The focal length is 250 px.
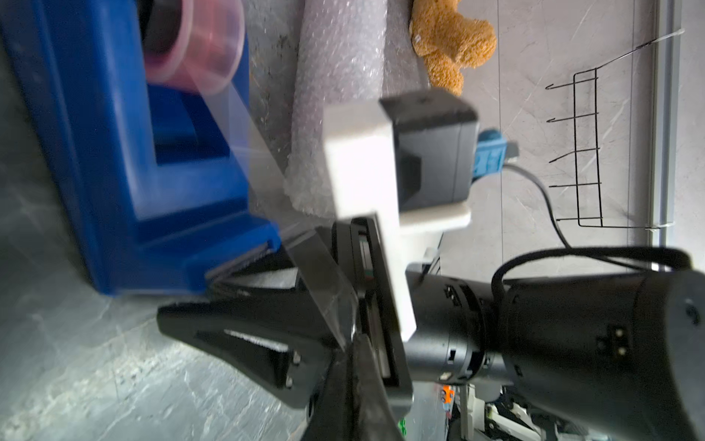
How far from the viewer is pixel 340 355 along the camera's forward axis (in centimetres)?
8.5

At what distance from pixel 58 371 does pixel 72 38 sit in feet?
0.383

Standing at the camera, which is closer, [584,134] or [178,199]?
[178,199]

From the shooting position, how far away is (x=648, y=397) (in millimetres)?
78

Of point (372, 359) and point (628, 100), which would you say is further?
point (628, 100)

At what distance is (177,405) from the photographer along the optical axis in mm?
140

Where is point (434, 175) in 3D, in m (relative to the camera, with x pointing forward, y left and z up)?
(0.074, -0.024, 0.013)

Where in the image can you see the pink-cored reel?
[197, 48]

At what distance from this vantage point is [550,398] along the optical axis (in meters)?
0.110

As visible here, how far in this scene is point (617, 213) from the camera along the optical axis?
0.607 metres

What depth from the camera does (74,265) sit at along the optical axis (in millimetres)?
105

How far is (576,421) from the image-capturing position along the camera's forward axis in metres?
0.108

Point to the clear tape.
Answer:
(305, 264)

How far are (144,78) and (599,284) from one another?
6.68 inches

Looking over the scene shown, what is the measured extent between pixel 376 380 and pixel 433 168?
5.7 centimetres

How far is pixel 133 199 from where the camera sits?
85mm

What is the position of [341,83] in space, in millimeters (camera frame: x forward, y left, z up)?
(188, 8, 98)

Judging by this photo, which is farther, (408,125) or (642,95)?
(642,95)

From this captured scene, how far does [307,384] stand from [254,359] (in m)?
0.028
